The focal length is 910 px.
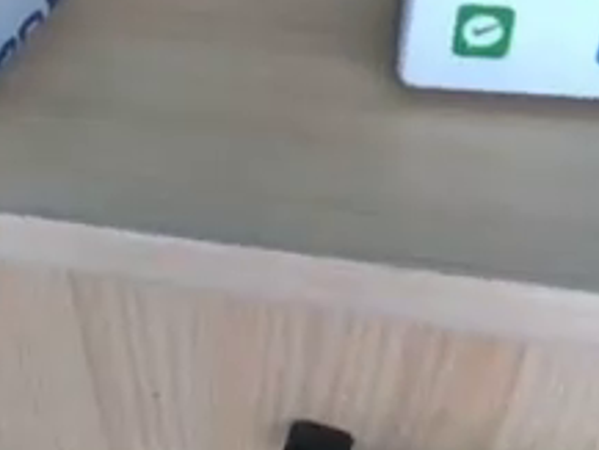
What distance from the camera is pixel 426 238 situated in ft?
0.828

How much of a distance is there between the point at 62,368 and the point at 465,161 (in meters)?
0.148

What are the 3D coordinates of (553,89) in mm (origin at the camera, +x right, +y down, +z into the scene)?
(81, -43, 300)

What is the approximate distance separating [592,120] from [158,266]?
5.86 inches

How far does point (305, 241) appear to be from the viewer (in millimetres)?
249

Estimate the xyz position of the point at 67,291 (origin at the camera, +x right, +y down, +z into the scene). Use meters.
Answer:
(-0.070, 0.021, 0.274)

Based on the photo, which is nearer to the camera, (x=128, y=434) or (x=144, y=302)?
(x=144, y=302)

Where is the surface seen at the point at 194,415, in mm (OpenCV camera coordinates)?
(-36, 66, 307)

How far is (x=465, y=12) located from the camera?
11.36 inches

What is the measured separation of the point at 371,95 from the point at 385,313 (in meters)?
0.088

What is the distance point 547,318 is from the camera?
0.243 meters

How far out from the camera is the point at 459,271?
0.793ft

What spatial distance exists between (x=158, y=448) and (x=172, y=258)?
0.107 meters

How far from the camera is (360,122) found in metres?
0.295

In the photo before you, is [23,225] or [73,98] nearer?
[23,225]

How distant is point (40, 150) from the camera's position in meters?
0.277

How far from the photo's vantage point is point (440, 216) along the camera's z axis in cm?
26.0

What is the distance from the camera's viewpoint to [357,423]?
0.297m

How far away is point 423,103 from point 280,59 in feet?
0.177

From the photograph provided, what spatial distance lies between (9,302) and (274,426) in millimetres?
96

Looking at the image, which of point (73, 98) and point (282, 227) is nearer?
point (282, 227)
